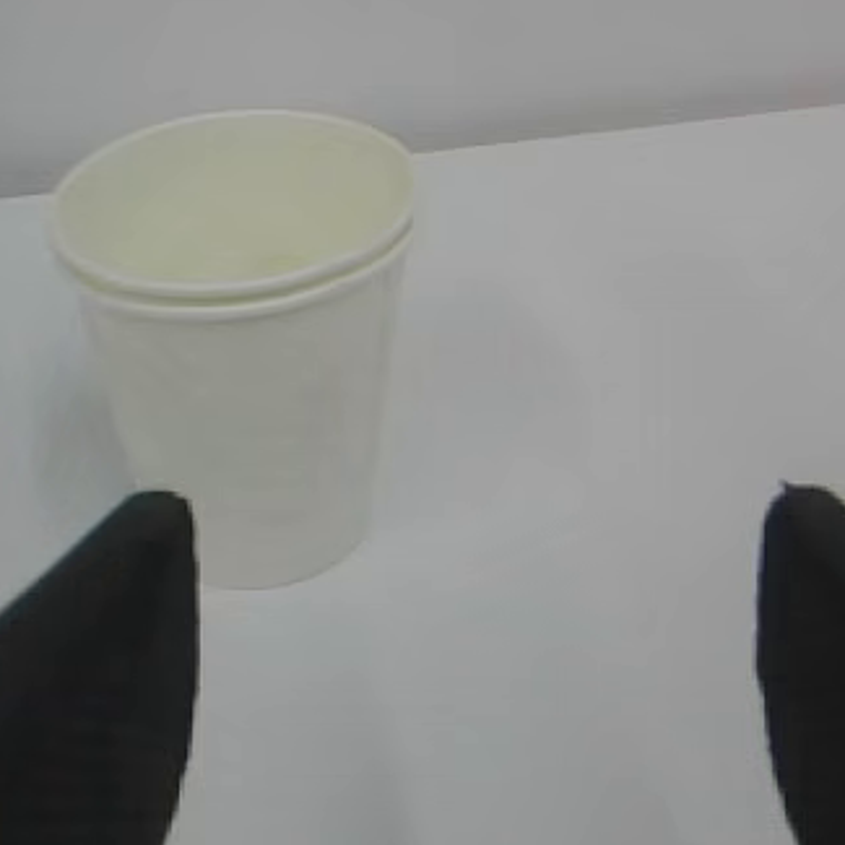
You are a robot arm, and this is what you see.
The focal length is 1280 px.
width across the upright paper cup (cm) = 6.0
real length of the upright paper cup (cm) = 10.7
